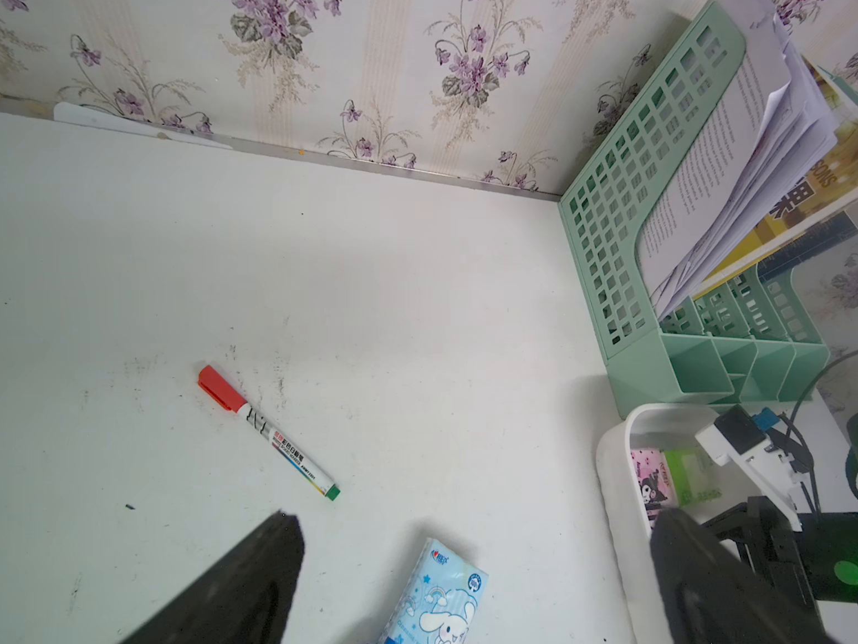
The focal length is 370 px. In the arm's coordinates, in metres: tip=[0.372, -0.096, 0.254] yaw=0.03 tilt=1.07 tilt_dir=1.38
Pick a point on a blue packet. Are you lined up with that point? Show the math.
Blue packet: at (436, 610)
Going straight down, the gripper lands at: (359, 553)
Error right in the picture ≈ 0.056 m
Error up in the picture ≈ -0.034 m
Picture right, in the arm's axes = (cos(yaw), sin(yaw)) = (cos(0.03), sin(0.03)) = (1.000, 0.030)
Picture up, in the arm's axes = (-sin(yaw), cos(yaw)) = (-0.030, 1.000)
Move = error right · picture right + error up · picture up = 0.056 · (1.000, 0.030) + (-0.034) · (-0.030, 1.000) = (0.057, -0.032) m
Target = tip + move = (0.372, -0.096) + (0.057, -0.032) = (0.429, -0.128) m
Distance to move = √(0.057² + (-0.032)²) = 0.065 m
Lined up (within 0.02 m)? 0.065 ≥ 0.02, so no
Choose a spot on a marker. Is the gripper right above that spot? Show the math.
Marker: at (210, 382)
Going straight down, the gripper lands at: (359, 553)
Error right in the picture ≈ -0.133 m
Error up in the picture ≈ 0.108 m
Picture right, in the arm's axes = (cos(yaw), sin(yaw)) = (cos(0.03), sin(0.03)) = (1.000, 0.030)
Picture up, in the arm's axes = (-sin(yaw), cos(yaw)) = (-0.030, 1.000)
Move = error right · picture right + error up · picture up = -0.133 · (1.000, 0.030) + 0.108 · (-0.030, 1.000) = (-0.136, 0.104) m
Target = tip + move = (0.372, -0.096) + (-0.136, 0.104) = (0.236, 0.008) m
Distance to move = √((-0.136)² + 0.104²) = 0.171 m
Lined up (within 0.02 m)? 0.171 ≥ 0.02, so no
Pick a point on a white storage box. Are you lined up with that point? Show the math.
White storage box: at (654, 424)
Going straight down, the gripper lands at: (359, 553)
Error right in the picture ≈ 0.286 m
Error up in the picture ≈ 0.113 m
Picture right, in the arm's axes = (cos(yaw), sin(yaw)) = (cos(0.03), sin(0.03)) = (1.000, 0.030)
Picture up, in the arm's axes = (-sin(yaw), cos(yaw)) = (-0.030, 1.000)
Move = error right · picture right + error up · picture up = 0.286 · (1.000, 0.030) + 0.113 · (-0.030, 1.000) = (0.283, 0.122) m
Target = tip + move = (0.372, -0.096) + (0.283, 0.122) = (0.655, 0.026) m
Distance to move = √(0.283² + 0.122²) = 0.308 m
Lined up (within 0.02 m)? 0.308 ≥ 0.02, so no
